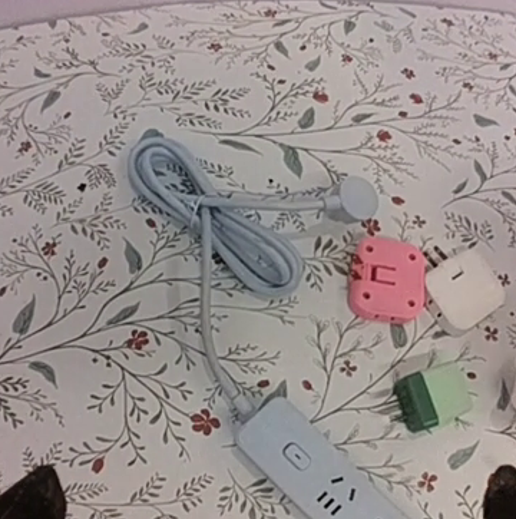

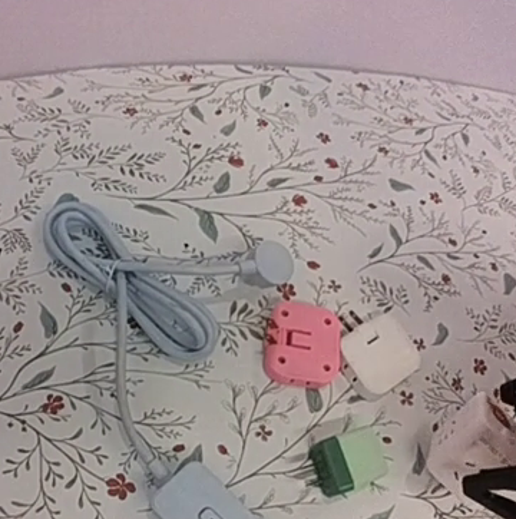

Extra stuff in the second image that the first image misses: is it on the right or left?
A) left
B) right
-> B)
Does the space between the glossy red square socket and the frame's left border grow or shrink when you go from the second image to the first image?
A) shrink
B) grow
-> B)
